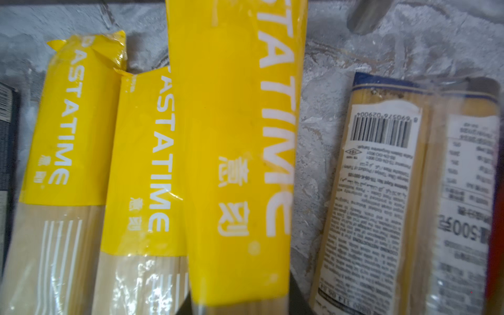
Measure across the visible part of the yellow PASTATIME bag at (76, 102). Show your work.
Real span ≈ 14.3 cm
Endpoints: (61, 205), (86, 36)
Apparent span = √((86 - 61)² + (205 - 36)²) = 171 px
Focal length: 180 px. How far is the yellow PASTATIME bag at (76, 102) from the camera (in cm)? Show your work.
Distance = focal length · real span / apparent span = 180 · 14.3 / 171 = 15.1 cm
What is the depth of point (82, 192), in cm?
14.3
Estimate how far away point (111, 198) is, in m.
0.14
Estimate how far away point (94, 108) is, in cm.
15.3
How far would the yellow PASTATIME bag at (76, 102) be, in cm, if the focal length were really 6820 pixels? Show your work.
Distance = focal length · real span / apparent span = 6820 · 14.3 / 171 = 570.3 cm
